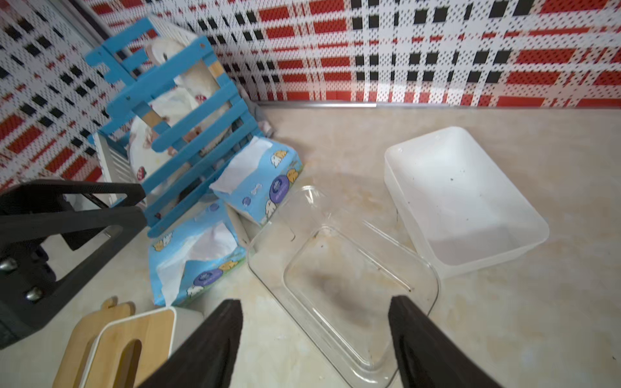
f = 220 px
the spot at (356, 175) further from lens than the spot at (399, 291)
Yes.
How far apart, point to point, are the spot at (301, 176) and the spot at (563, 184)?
40.1 cm.
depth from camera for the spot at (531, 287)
26.0 cm.
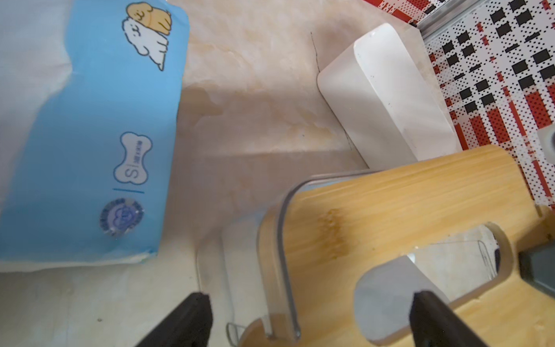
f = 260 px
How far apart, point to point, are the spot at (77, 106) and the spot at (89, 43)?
3.0 cm.
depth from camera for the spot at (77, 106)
12.1 cm.
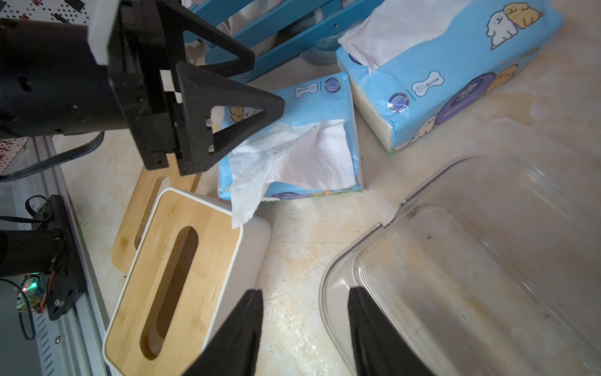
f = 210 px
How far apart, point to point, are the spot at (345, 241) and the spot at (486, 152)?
15.1 cm.
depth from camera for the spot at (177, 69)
11.7 cm.
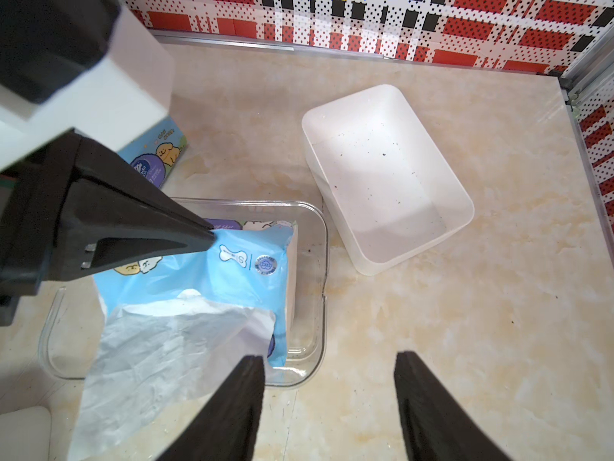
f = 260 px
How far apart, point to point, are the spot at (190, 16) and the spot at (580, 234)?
64.6 cm.
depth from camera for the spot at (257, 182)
33.3 cm.
